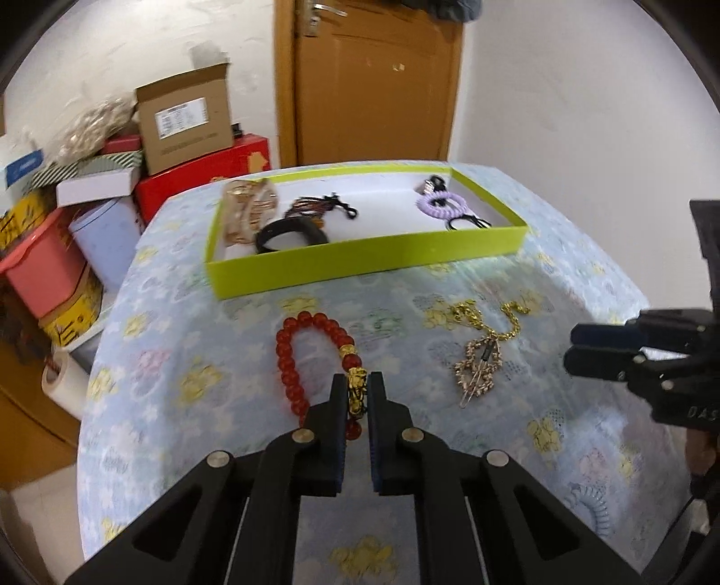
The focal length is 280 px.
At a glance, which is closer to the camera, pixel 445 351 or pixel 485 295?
pixel 445 351

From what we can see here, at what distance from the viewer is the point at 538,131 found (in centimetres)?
85.4

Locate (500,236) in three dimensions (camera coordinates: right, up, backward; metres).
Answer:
(0.129, 0.064, -0.217)

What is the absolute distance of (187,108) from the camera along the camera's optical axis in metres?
0.455

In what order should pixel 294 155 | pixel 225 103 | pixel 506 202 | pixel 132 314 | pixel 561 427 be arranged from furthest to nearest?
pixel 294 155, pixel 225 103, pixel 506 202, pixel 132 314, pixel 561 427

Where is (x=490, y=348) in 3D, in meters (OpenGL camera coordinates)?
(0.084, -0.025, -0.157)

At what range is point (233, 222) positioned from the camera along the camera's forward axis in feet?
0.684

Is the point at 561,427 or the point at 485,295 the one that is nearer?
the point at 561,427

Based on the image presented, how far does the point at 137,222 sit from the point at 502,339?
0.782 m

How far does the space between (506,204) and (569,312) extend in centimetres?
20.9

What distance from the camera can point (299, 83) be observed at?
2.190 feet

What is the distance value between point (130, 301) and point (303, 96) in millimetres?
875

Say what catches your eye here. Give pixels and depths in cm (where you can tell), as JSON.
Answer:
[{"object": "gold hair clip", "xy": [479, 369], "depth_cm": 15.2}, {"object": "green tray", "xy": [360, 259], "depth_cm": 19.5}, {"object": "tape roll", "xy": [59, 378]}, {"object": "red bead bracelet", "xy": [295, 365]}, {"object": "purple coil tie", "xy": [439, 205]}, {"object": "wooden door", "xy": [374, 81], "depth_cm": 79.0}]

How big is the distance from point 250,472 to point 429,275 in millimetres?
185

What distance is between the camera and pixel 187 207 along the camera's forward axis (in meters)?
0.299

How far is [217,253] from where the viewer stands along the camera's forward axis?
194 millimetres

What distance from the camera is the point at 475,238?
0.211 metres

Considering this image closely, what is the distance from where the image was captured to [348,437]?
11.7 centimetres
